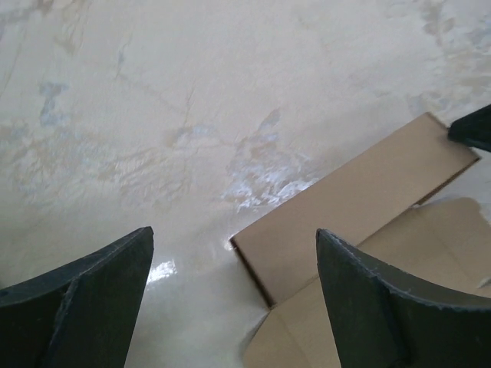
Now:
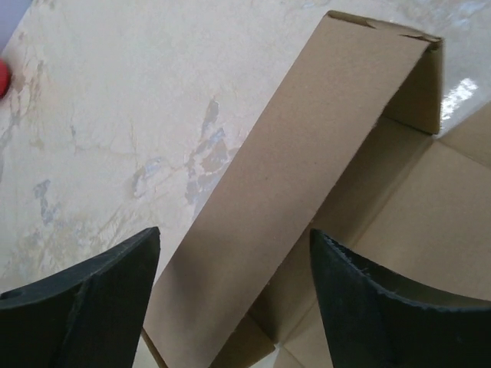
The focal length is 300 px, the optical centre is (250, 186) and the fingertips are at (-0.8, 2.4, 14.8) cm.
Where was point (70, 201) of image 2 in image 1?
[88, 117]
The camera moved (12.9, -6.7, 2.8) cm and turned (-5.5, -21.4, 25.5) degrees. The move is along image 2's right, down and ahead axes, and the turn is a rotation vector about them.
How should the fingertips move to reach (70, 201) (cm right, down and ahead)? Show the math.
In image 1: (88, 117)
Lens distortion: small
With the camera's turn undone = (88, 117) rotated by (5.5, 21.4, -25.5) degrees = (191, 143)
Parallax in x = 191 - 70 = 121 px
Pixels from centre = 191 - 250 = -59 px
Depth = (focal length * move right - pixels from centre * move ahead) / parallax = (300 * 12.9 - (-59) * 2.8) / 121 = (3870 - (-165.2)) / 121 = 4035.2 / 121 = 33.3 cm
Right of the camera ≈ -20.2 cm
Down from the camera ≈ 1.7 cm
Offset = (right, down, depth) - fingertips = (-20.2, 1.7, 33.3) - (-0.8, 2.4, 14.8) = (-19.4, -0.7, 18.5) cm
Would the fingertips close on that exact spot? no
